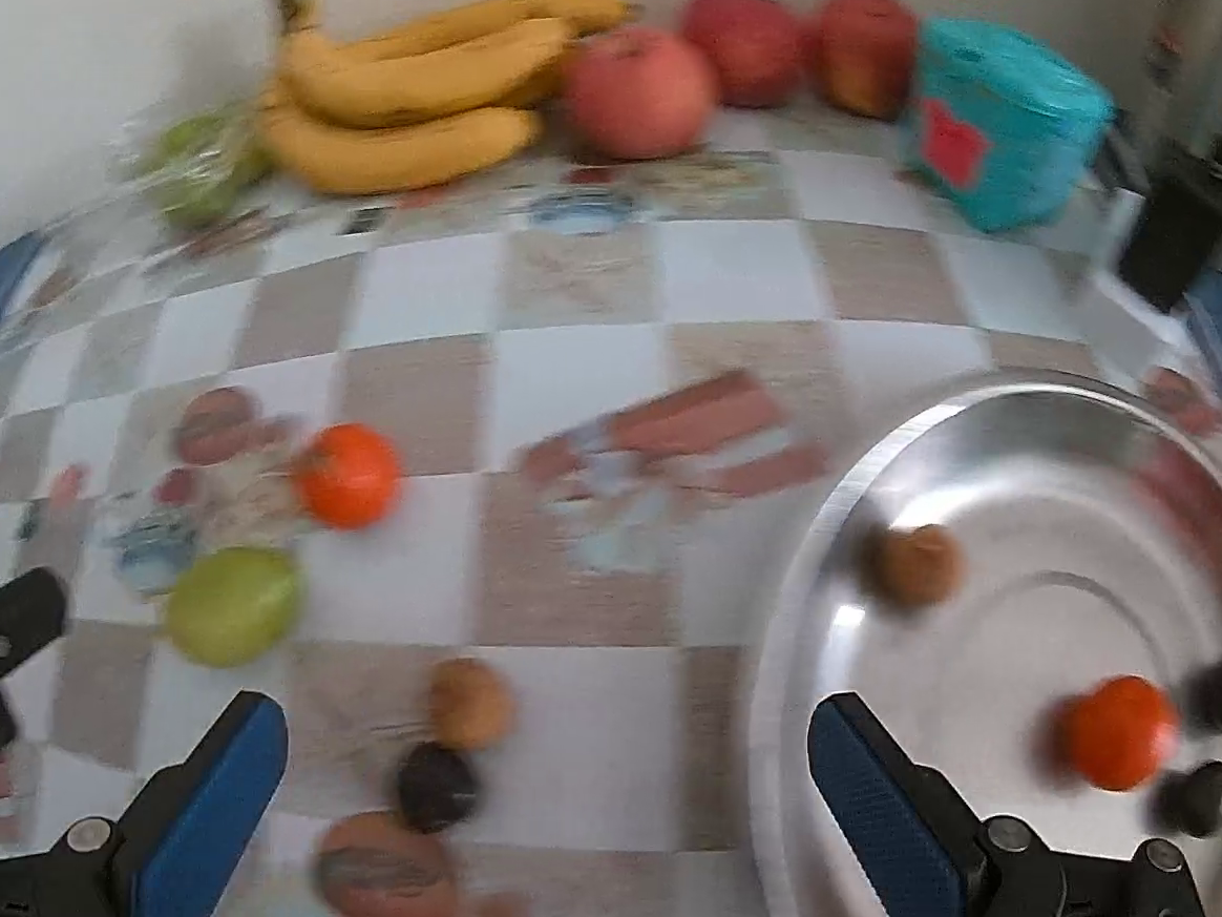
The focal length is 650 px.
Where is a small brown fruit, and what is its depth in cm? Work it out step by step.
Pixel: (470, 702)
Edges: (425, 704), (517, 704)
Apparent size = 517 - 425 = 92 px
Actual size ~ 2.6 cm
Depth = focal length * actual size / apparent size = 650 * 2.6 / 92 = 18.4 cm
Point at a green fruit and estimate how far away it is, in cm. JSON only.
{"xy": [232, 605], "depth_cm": 18.9}
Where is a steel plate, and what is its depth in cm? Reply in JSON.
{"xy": [799, 595], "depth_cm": 15.9}
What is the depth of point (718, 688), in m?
0.182
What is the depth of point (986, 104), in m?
0.182
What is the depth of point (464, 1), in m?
0.315
